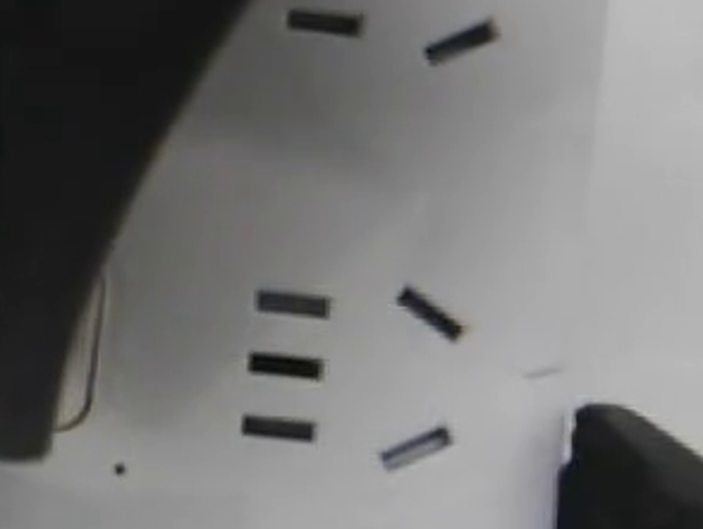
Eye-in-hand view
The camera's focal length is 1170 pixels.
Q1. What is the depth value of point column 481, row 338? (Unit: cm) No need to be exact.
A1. 12 cm

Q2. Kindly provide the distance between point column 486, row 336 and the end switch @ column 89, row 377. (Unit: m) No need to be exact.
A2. 0.04 m

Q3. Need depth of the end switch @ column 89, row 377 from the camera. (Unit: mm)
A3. 115 mm

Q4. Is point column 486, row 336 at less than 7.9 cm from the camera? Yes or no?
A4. no

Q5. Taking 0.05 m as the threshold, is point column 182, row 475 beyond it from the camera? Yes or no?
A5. yes

